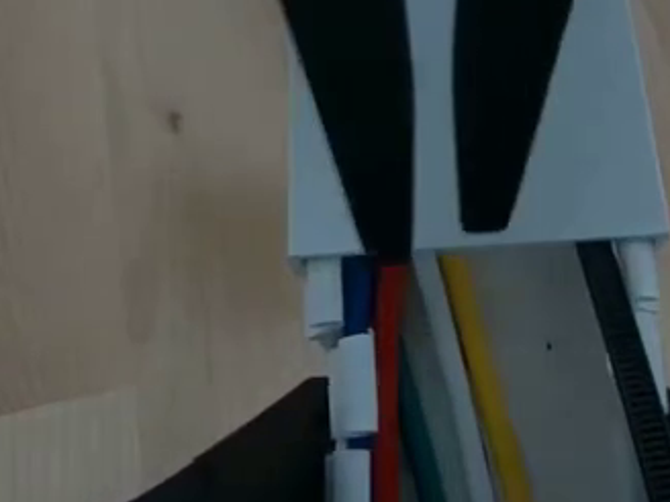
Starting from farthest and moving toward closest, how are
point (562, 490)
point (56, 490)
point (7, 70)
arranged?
point (7, 70) > point (56, 490) > point (562, 490)

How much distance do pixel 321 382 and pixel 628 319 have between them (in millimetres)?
47

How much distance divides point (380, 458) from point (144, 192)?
0.317ft

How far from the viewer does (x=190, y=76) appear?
16.9 centimetres

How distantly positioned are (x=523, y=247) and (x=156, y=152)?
10.0 cm

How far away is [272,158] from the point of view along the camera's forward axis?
6.16 inches

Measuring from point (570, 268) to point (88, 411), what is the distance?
0.103m

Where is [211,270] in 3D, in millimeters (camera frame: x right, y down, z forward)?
(-26, 4, 149)

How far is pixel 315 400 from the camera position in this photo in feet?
0.314

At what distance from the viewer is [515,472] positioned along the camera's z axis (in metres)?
0.084

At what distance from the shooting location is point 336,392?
3.49 inches

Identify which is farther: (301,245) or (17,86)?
(17,86)

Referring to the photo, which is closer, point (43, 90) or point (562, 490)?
point (562, 490)

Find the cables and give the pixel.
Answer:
(411, 437)

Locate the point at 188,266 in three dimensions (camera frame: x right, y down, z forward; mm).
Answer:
(-31, 4, 150)

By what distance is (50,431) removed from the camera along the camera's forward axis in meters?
0.142

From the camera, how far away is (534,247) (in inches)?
3.55

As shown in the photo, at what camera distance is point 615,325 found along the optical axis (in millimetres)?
85
